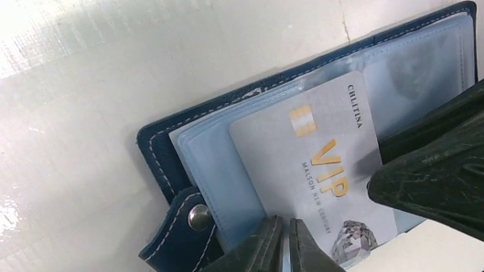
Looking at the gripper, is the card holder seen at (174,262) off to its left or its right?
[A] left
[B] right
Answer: [A]
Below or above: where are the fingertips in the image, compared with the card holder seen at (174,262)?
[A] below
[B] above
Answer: [B]
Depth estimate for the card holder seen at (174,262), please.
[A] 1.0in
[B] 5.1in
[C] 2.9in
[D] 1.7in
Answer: [B]
